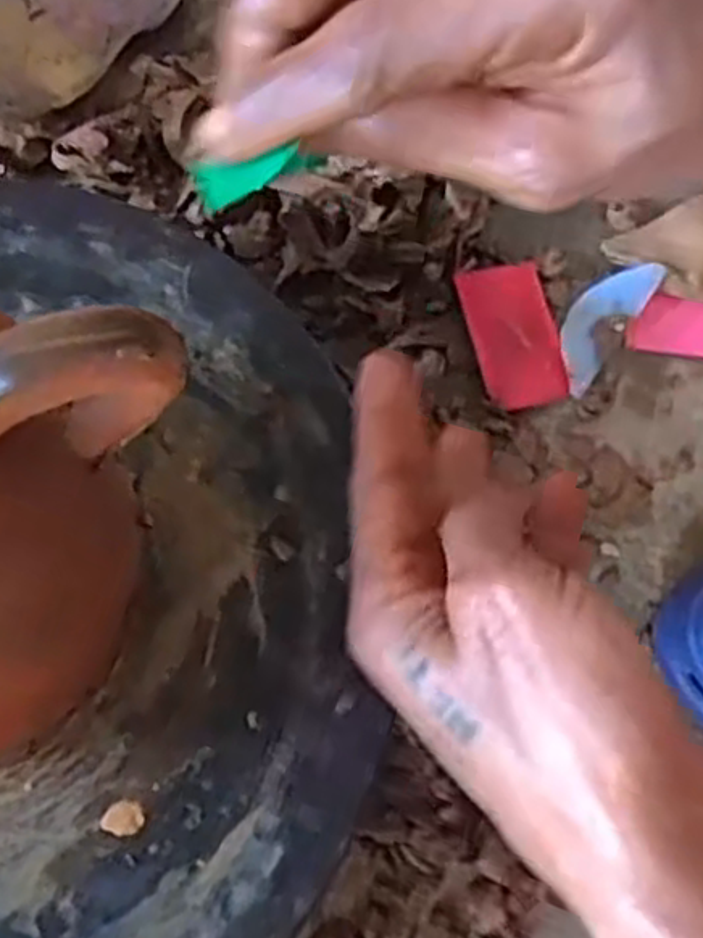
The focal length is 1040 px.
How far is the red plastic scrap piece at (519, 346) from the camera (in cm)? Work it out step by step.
Endpoints: (493, 266), (536, 408)
Physical size ~ 7.3 cm
Size in pixels = sqrt((536 - 493)**2 + (408 - 266)**2) = 148 px
Distance from the camera = focal length * physical size / size in pixels = 1040 * 7.3 / 148 = 51.3 cm
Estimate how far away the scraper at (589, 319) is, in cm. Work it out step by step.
Endpoints: (663, 266), (570, 395)
Physical size ~ 7.9 cm
Size in pixels = sqrt((663 - 570)**2 + (395 - 266)**2) = 159 px
Distance from the camera = focal length * physical size / size in pixels = 1040 * 7.9 / 159 = 51.7 cm
